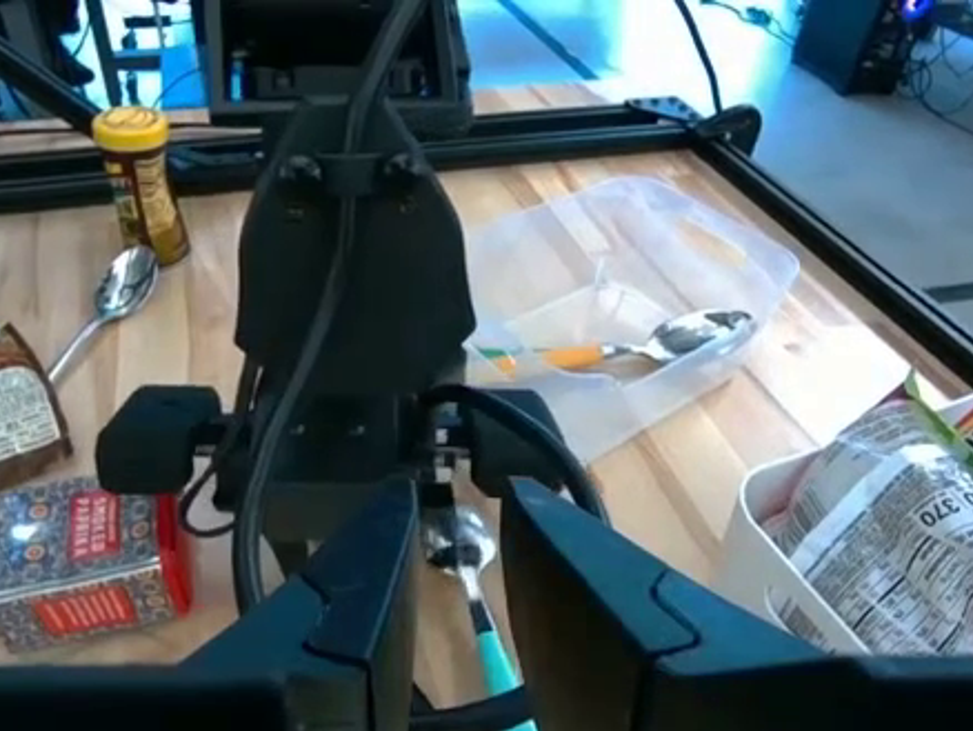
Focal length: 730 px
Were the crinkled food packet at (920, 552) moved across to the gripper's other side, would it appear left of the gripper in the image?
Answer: yes
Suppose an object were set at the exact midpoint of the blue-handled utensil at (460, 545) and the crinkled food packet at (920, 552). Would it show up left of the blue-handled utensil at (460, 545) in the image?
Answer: no
